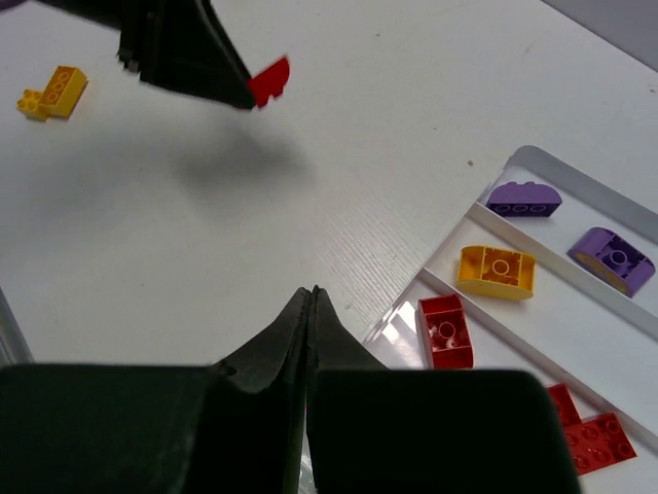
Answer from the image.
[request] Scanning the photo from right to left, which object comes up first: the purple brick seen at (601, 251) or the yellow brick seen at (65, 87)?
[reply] the purple brick
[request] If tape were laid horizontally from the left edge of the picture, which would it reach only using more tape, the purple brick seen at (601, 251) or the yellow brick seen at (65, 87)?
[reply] the purple brick
